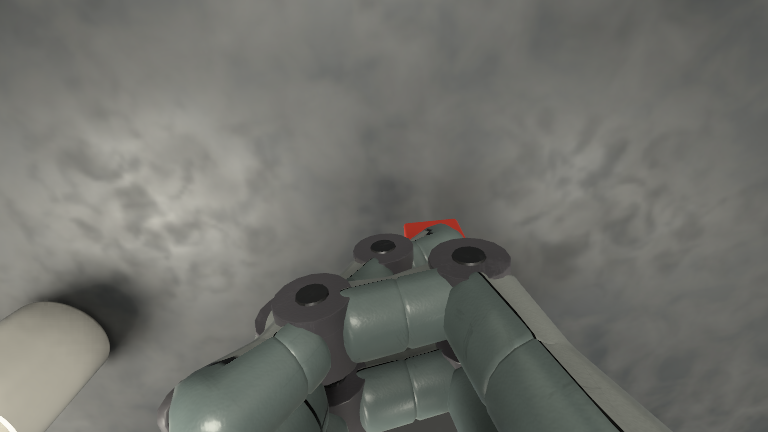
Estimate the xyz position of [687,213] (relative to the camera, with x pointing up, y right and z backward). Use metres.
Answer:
(0.002, 0.244, -0.281)

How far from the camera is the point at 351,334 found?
66 millimetres

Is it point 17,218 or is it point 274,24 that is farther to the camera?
point 17,218

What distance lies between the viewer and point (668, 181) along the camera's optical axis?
0.270 meters

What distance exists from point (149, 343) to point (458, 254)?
355 mm

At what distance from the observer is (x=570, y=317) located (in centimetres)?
32.1

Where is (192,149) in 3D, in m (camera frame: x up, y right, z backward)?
(0.048, -0.138, -0.251)

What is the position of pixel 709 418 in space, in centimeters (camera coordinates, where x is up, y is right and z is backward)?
(-22.2, 35.6, -38.2)

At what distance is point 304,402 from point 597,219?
0.949 ft

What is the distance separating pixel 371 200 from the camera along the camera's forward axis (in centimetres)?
27.0

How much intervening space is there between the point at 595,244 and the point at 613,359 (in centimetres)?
13.8

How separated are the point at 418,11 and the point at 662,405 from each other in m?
0.456

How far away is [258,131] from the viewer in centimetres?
24.7

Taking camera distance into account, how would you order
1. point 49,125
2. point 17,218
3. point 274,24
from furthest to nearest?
1. point 17,218
2. point 49,125
3. point 274,24

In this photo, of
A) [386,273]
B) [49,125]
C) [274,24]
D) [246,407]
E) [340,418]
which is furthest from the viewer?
[49,125]

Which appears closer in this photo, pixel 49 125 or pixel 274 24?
pixel 274 24

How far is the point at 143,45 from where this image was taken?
22.4 centimetres

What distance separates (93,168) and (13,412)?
0.170m

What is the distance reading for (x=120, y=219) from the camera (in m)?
0.272

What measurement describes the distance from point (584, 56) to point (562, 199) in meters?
0.102

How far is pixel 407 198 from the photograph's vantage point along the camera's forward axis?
0.271 m

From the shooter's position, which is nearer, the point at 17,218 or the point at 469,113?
the point at 469,113

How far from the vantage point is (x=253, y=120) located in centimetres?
24.4
